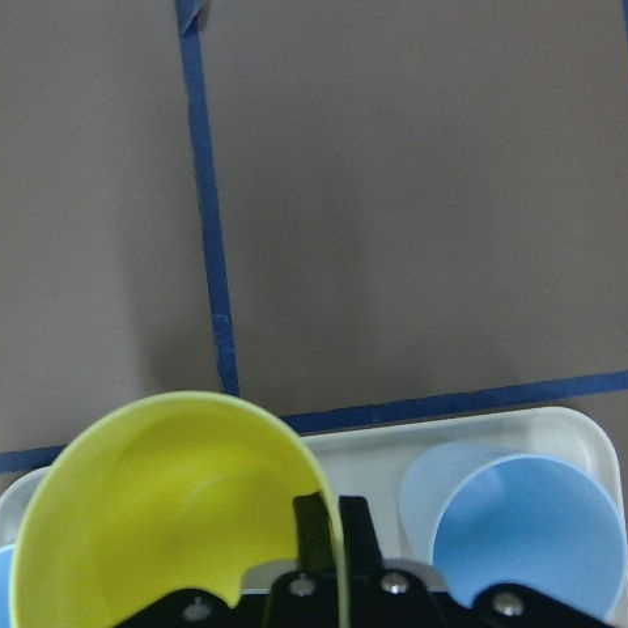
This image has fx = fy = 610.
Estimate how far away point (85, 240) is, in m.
0.29
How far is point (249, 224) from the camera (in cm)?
29.4
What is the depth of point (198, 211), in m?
0.29
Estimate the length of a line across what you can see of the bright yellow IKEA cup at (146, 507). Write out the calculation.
Real size ~ 7.8 cm
Edge pixels: (20, 530), (325, 477)
Size in pixels = sqrt((325 - 20)**2 + (530 - 477)**2) = 310 px
